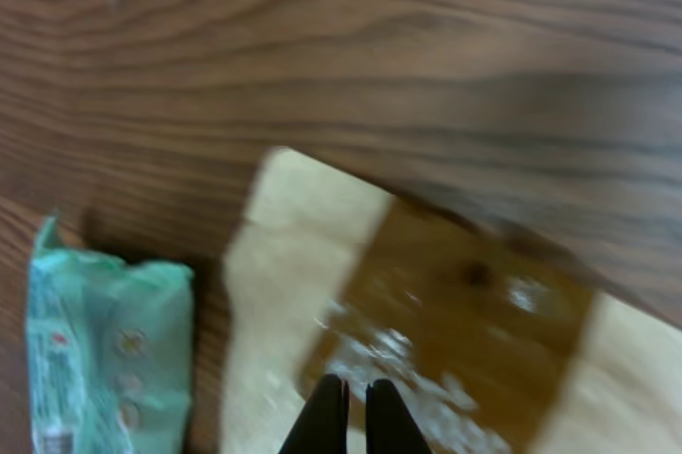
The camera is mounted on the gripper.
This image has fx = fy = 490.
Is my end effector aligned on the tan PanTree pouch inside 4 centimeters? Answer yes or no.
No
is the gripper right of the teal packet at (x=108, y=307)
Answer yes or no.
Yes
What's the forward offset of the tan PanTree pouch from the fingertips along the tool axis? (in centimeters) Digits only.
4.2
